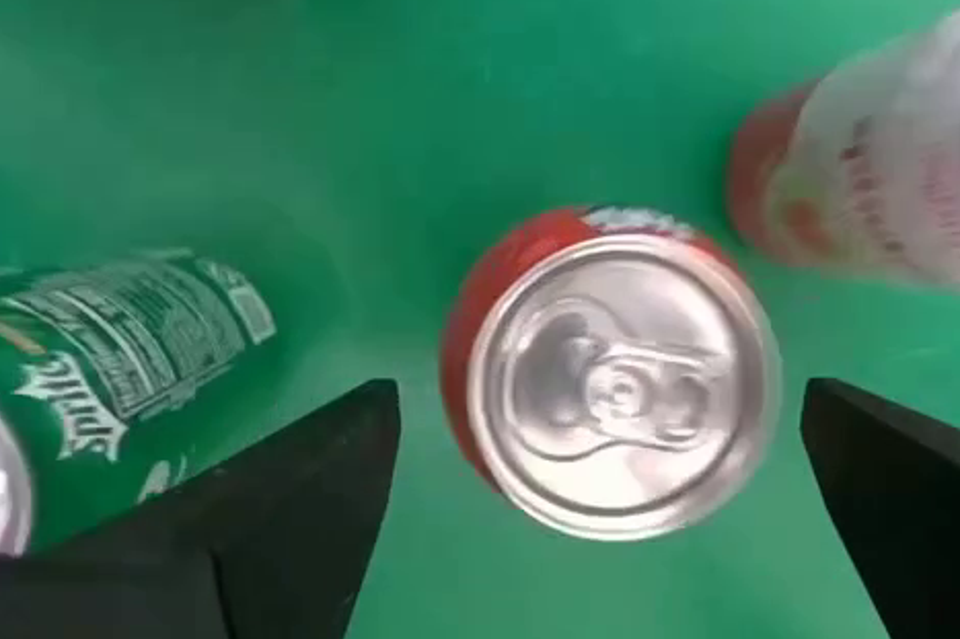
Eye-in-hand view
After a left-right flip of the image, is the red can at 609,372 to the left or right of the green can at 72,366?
Left.
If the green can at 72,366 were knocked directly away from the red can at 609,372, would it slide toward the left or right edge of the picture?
Left.
